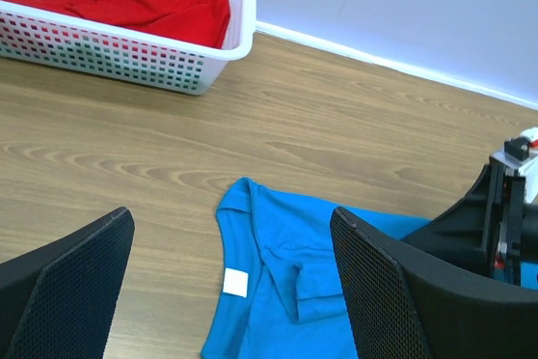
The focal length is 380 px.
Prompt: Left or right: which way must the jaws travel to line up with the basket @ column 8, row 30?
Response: left

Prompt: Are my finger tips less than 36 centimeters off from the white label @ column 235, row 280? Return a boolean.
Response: true

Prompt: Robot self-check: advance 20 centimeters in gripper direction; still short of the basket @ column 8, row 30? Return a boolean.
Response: true

